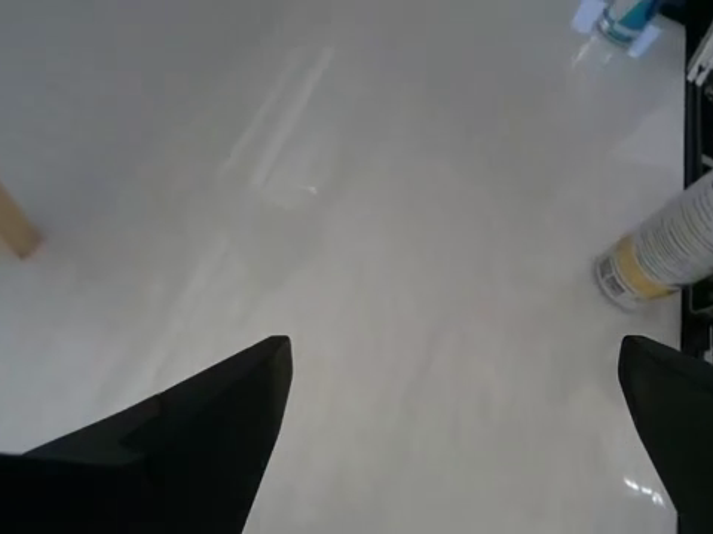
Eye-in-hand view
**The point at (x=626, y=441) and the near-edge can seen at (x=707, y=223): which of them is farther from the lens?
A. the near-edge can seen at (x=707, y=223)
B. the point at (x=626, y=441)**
B

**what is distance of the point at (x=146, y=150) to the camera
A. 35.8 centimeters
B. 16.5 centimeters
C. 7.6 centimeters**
A

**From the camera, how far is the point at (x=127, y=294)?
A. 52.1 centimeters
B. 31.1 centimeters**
B

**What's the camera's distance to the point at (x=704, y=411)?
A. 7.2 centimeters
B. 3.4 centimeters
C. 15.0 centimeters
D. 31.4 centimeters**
A

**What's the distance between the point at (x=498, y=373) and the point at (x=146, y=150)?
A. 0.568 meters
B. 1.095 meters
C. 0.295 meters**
C

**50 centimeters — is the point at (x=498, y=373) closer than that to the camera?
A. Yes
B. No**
A

